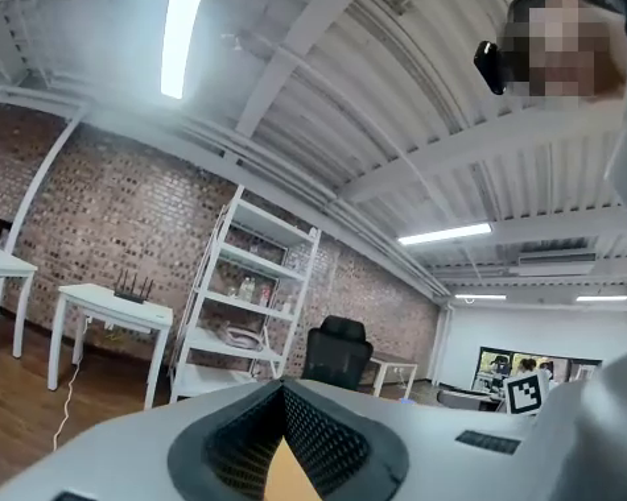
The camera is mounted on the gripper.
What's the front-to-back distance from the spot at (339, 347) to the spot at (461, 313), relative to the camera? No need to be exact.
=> roughly 3.7 m
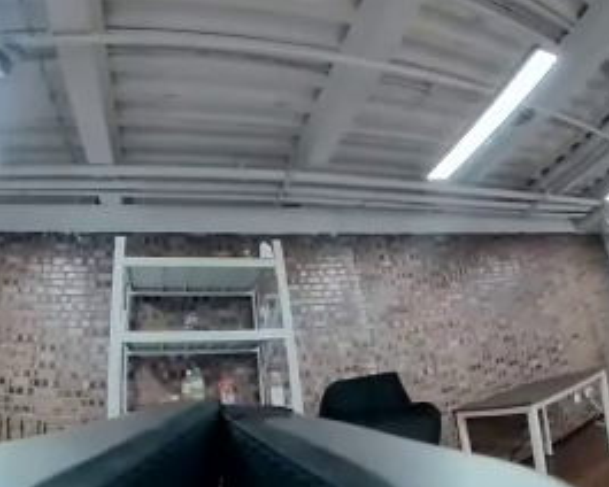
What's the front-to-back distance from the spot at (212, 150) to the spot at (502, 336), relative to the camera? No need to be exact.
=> roughly 0.6 m
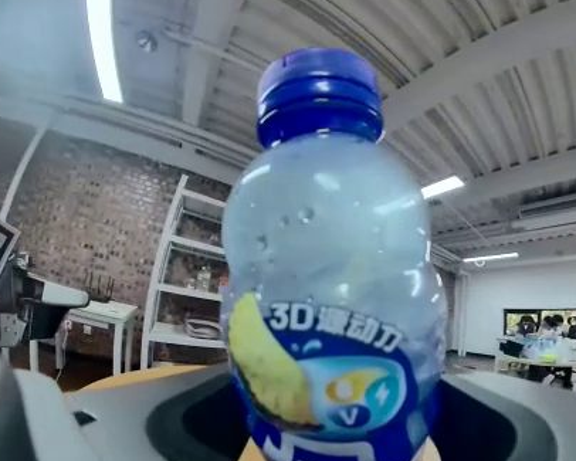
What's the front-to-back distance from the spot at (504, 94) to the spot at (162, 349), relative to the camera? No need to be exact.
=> roughly 1.0 m
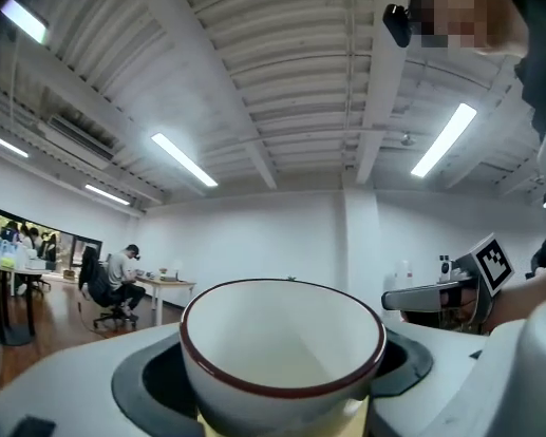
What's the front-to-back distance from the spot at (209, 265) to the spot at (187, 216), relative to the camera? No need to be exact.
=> roughly 0.6 m
